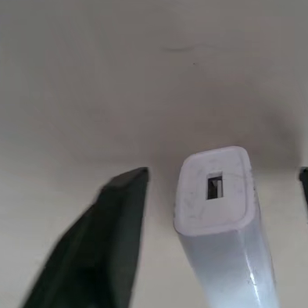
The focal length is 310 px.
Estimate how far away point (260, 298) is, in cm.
9.5
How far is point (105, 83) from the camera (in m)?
0.091
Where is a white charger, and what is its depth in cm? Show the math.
Location: (213, 202)
Opposite edges: (184, 249), (263, 232)
Span in pixels = √((263 − 184)² + (249 − 232)²) = 81 px
True span ≈ 2.2 cm
Distance = focal length × true span / span in pixels = 310 × 2.2 / 81 = 8.4 cm
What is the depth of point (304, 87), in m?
0.088
